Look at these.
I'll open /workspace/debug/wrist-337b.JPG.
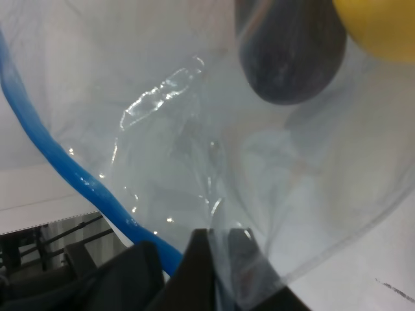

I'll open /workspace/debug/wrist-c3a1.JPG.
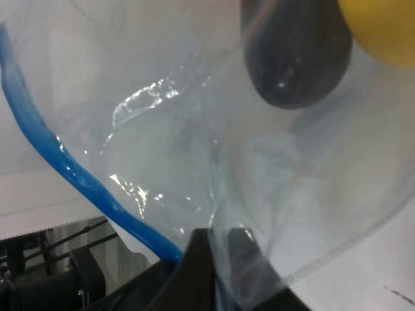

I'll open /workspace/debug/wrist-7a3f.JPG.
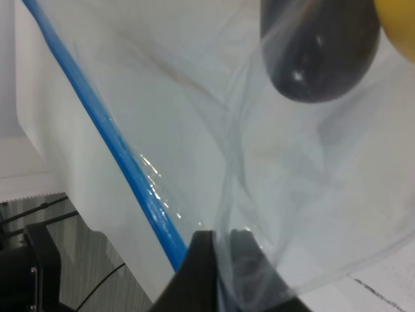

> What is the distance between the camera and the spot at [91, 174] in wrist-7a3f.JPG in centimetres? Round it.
I'd estimate 56 centimeters.
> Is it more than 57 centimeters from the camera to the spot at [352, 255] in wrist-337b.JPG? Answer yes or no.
no
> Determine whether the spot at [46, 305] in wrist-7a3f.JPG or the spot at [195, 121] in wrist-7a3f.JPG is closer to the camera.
The spot at [46, 305] in wrist-7a3f.JPG is nearer.
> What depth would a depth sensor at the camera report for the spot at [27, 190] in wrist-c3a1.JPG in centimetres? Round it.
133 centimeters, roughly.
